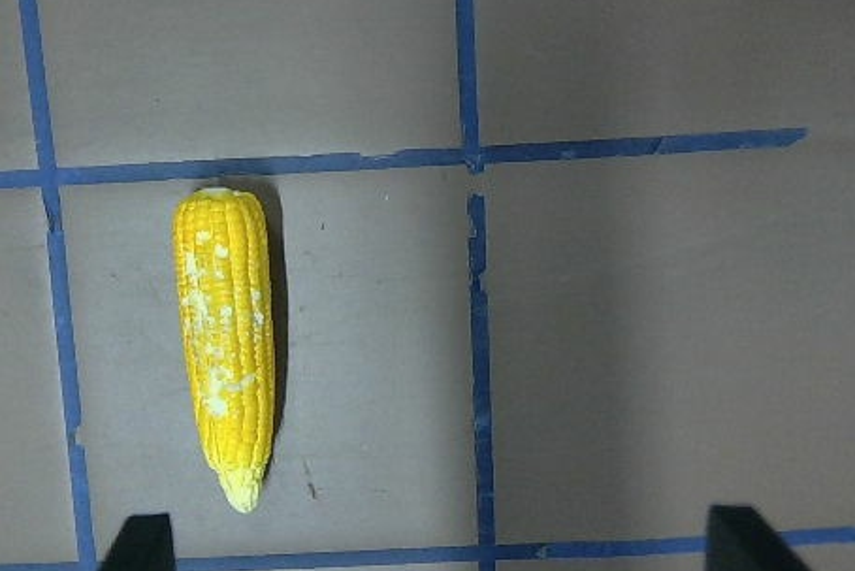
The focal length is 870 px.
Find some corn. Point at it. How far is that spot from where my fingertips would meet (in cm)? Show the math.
Where the fingertips would meet: at (432, 531), depth ~ 16.0 cm
Corn: at (219, 234), depth ~ 44.1 cm
Forward = object depth - fingertip depth = 44.1 - 16.0 = 28.1 cm
Right of the fingertips ~ -8.6 cm
Down from the fingertips ~ -4.9 cm
Distance = sqrt(forward**2 + right**2 + down**2) = sqrt(28.1**2 + (-8.6)**2 + (-4.9)**2) = 29.8 cm
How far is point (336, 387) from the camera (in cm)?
50.3
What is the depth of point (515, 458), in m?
0.508
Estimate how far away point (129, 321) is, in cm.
49.8
